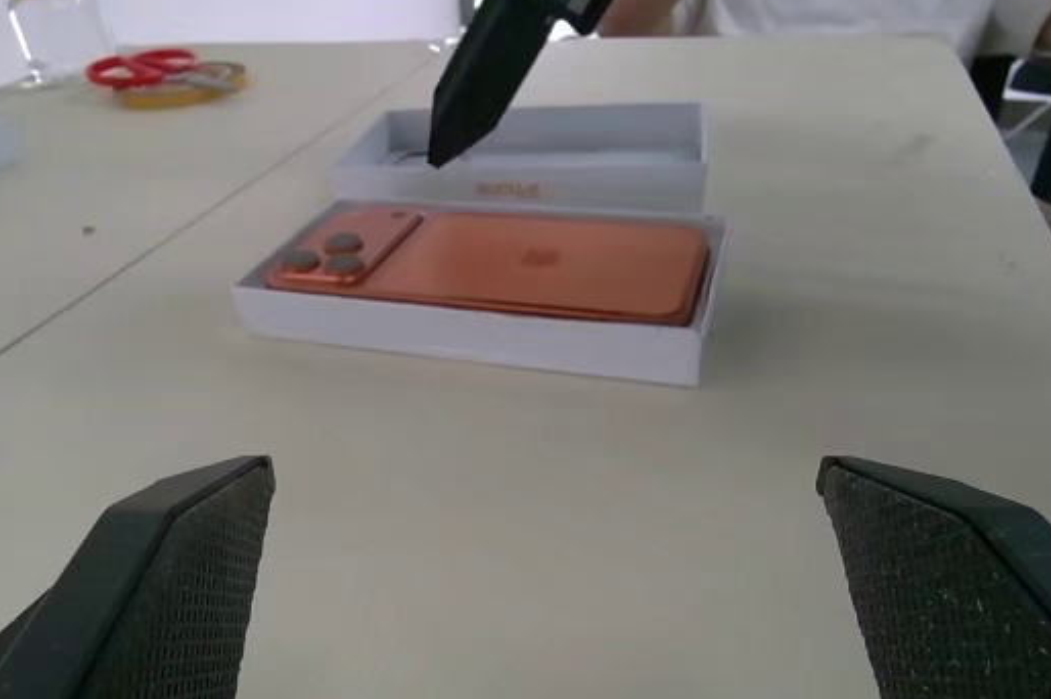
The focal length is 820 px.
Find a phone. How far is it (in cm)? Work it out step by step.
Pixel: (510, 264)
Opposite edges: (289, 247), (703, 275)
Apparent span = sqrt((703 - 289)^2 + (275 - 247)^2) = 415 px
True span ≈ 16.0 cm
Distance from the camera = focal length * true span / apparent span = 820 * 16.0 / 415 = 31.6 cm
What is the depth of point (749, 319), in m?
0.29
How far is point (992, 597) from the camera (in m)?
0.07
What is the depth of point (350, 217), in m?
0.34
